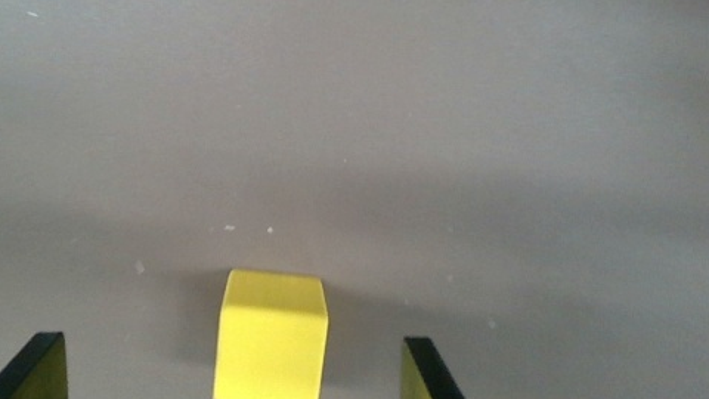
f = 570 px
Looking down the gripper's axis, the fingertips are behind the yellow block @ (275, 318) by 0.10 m.
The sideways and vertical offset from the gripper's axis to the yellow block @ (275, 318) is 0.01 m right and 0.03 m down.
